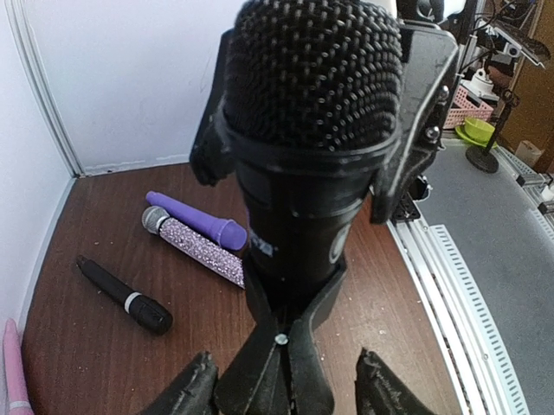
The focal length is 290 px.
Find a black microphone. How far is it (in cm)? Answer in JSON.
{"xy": [306, 114], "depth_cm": 7.3}
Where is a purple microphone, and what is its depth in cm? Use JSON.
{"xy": [226, 233], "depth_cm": 46.9}
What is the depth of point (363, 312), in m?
0.424
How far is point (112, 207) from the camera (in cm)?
55.1
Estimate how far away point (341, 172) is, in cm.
8.1
